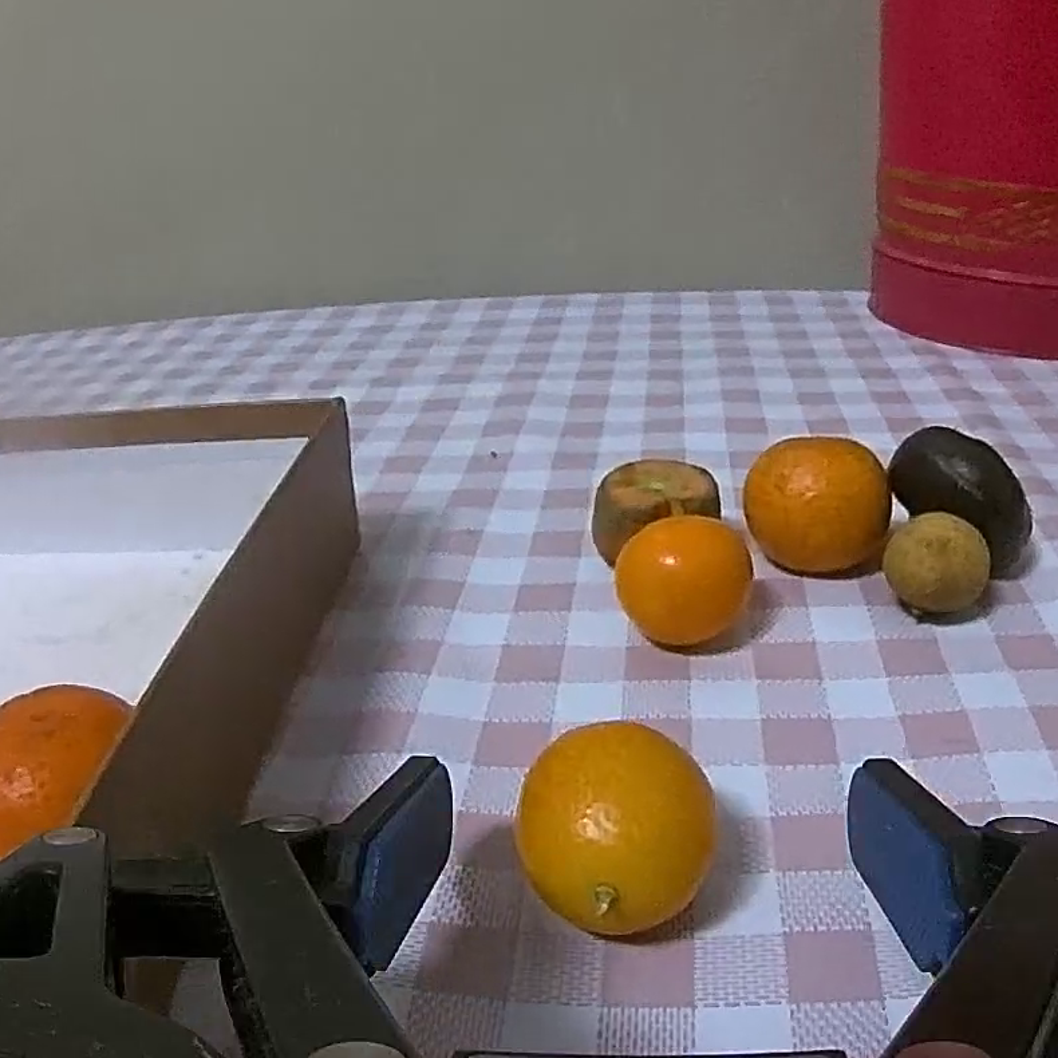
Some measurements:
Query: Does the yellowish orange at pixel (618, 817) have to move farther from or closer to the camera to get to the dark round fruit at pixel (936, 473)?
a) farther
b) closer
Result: a
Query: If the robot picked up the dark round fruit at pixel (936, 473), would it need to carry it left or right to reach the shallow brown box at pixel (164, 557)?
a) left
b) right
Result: a
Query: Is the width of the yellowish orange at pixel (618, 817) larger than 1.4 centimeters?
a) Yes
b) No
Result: a
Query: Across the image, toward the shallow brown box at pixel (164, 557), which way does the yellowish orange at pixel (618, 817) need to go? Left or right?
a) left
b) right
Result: a
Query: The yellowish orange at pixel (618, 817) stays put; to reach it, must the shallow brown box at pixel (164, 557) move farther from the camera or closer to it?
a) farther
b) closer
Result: b
